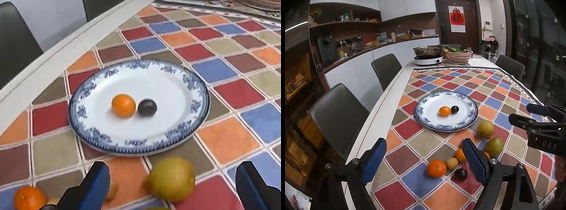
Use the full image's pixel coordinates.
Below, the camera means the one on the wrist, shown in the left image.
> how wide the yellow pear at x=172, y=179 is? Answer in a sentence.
Measured across, the yellow pear at x=172, y=179 comes to 5 cm.
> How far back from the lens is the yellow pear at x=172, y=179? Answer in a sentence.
In this image, the depth of the yellow pear at x=172, y=179 is roughly 22 cm.
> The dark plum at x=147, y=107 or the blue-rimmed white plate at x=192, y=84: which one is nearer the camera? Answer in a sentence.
Of the dark plum at x=147, y=107 and the blue-rimmed white plate at x=192, y=84, the one in front from the camera's view is the dark plum.
